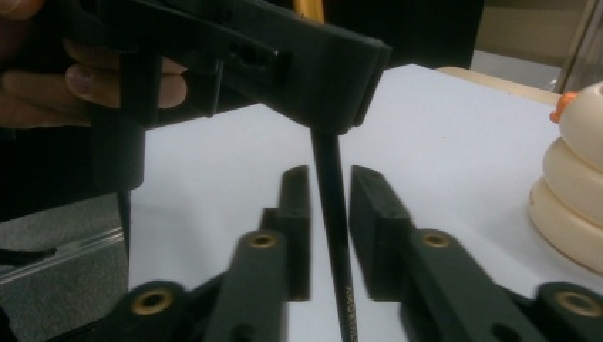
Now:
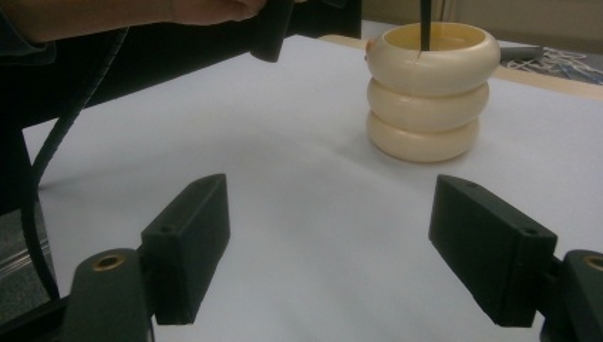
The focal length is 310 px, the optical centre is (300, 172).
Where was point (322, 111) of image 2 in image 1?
[452, 167]
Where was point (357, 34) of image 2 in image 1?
[468, 66]
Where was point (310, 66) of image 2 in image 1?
[431, 103]
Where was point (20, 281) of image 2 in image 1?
[107, 257]
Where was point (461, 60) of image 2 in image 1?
out of view
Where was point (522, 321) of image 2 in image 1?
on the gripper
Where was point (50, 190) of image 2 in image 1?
[143, 210]
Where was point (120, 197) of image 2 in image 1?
[210, 237]
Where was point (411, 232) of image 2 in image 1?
out of view
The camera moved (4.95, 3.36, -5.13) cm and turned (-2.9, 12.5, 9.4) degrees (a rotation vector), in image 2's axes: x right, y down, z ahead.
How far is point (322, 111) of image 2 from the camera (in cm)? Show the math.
Same point in image 1: (452, 167)
Lens distortion: small
Without the rotation = (452, 167) rotated by (2.9, -12.5, -9.4) degrees = (372, 135)
Disparity in x = 372 - 322 = 50 px
Pixels from centre = 372 - 300 = 72 px
Depth = (focal length * move right - pixels from centre * move ahead) / disparity = (310 * 4.95 - 72 * (-5.13)) / 50 = (1534.5 - (-369.36)) / 50 = 1903.86 / 50 = 38.1 cm
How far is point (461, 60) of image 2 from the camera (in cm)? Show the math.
Same point in image 1: out of view, so can't triangulate
Estimated depth ~ 21.7 cm
